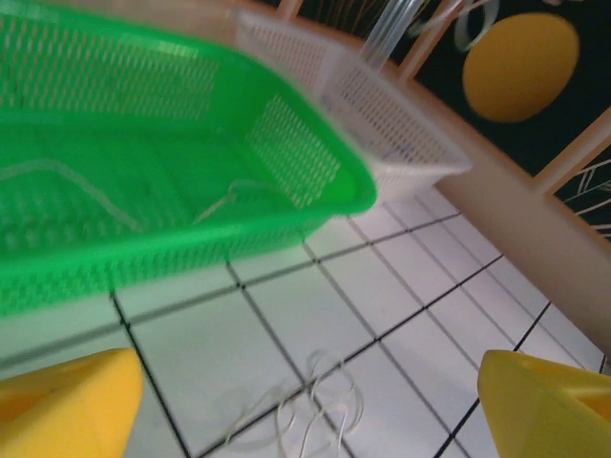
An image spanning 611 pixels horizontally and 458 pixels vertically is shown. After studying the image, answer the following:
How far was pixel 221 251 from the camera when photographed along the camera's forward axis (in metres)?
0.29

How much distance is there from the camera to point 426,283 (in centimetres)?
46.9

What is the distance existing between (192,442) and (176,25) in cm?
53.0

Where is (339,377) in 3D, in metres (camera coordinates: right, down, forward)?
(0.030, 0.121, 0.311)

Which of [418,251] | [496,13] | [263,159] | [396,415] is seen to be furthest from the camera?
[496,13]

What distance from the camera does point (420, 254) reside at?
1.684 feet

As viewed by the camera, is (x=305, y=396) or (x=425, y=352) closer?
(x=305, y=396)

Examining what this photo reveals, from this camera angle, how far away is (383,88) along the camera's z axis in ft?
2.09

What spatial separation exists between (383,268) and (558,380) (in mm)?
378

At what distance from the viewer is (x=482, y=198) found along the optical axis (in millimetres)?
712

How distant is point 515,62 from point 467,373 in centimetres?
54.6

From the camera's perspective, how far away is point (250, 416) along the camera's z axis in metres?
0.26

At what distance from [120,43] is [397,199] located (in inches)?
16.15

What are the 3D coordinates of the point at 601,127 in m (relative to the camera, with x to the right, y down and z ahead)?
(0.462, -0.161, 0.579)

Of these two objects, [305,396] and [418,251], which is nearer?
[305,396]

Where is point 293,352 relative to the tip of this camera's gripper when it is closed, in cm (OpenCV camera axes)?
(-1.0, 6.5, 21.4)

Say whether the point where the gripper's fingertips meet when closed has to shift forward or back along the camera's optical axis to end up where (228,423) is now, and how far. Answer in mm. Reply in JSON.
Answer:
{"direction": "forward", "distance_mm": 152}

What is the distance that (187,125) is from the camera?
1.459 feet

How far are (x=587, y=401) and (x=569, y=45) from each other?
71.8cm

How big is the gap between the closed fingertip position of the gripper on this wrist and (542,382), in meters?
0.05

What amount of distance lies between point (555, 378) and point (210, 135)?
1.451ft

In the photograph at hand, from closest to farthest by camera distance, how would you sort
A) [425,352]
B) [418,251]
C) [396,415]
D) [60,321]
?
[60,321] < [396,415] < [425,352] < [418,251]

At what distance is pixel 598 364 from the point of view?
1.747 feet

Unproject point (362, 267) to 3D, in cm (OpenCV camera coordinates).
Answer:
(6.7, 4.2, 43.0)

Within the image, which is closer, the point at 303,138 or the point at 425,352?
the point at 425,352

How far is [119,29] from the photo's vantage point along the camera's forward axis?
1.124 feet

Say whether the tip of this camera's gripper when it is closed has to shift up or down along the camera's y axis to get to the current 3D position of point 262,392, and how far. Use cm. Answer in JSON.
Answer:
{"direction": "down", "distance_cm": 8.2}
